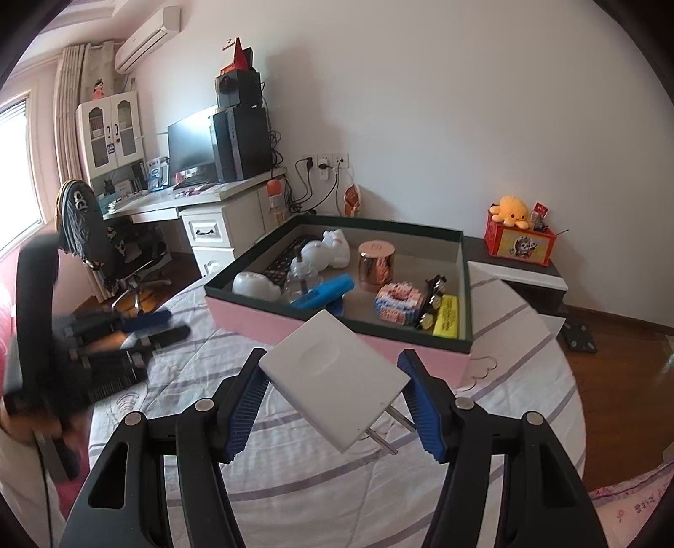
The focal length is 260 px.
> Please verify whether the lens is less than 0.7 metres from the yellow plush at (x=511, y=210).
no
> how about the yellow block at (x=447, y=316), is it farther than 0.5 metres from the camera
no
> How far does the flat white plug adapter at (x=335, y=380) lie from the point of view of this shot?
0.094 metres
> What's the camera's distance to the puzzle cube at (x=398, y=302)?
0.277 metres
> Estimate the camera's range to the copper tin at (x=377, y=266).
0.310 metres
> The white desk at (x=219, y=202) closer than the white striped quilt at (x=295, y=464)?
no
